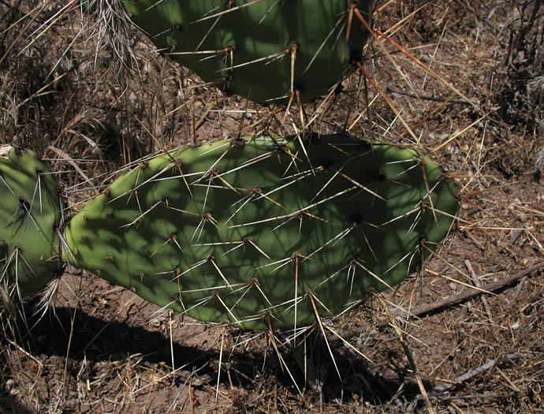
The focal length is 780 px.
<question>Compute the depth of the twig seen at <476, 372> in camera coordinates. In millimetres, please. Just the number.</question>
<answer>496</answer>
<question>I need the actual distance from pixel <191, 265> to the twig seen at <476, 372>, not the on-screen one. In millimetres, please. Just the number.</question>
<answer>206</answer>
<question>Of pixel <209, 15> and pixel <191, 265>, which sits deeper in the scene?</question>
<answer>pixel <191, 265></answer>
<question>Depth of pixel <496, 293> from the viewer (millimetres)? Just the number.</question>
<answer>543</answer>
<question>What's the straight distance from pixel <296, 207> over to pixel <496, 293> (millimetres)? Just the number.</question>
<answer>217</answer>
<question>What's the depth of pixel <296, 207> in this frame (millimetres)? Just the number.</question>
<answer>392</answer>
